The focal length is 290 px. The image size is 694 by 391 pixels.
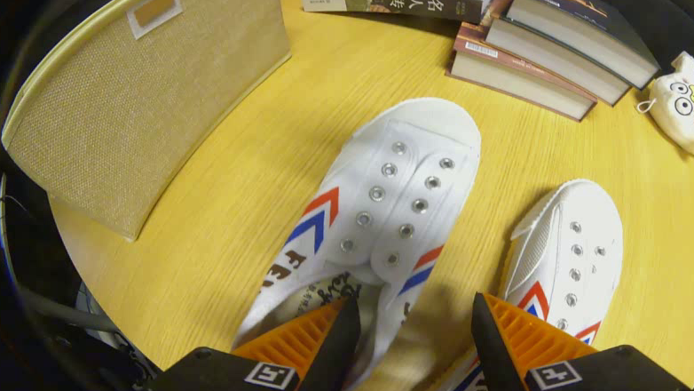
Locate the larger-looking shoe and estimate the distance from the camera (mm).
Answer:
(387, 202), 156 mm

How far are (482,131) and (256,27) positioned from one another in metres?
0.24

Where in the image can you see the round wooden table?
(225, 220)

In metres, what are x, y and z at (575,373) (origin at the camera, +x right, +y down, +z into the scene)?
(0.061, 0.063, 0.049)

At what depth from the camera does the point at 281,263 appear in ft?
0.48

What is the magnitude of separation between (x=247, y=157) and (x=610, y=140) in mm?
384

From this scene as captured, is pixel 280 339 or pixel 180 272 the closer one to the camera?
pixel 280 339

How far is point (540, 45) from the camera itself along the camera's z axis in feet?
0.68

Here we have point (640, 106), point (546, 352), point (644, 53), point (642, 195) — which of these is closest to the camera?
point (546, 352)

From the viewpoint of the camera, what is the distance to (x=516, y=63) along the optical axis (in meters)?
0.23

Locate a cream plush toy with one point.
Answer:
(692,108)

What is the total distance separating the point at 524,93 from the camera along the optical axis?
0.25 metres

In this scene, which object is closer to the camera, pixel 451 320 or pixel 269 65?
pixel 451 320

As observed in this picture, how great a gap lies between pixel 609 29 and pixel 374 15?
1.047 ft

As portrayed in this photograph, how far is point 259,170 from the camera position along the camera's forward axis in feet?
0.78

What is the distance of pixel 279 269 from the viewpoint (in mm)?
146

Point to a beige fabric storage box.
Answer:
(146, 94)

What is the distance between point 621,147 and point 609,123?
0.04 metres

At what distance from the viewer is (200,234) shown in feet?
0.71

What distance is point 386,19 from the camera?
1.134ft

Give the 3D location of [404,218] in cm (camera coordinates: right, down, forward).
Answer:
(3.0, 1.4, 15.1)
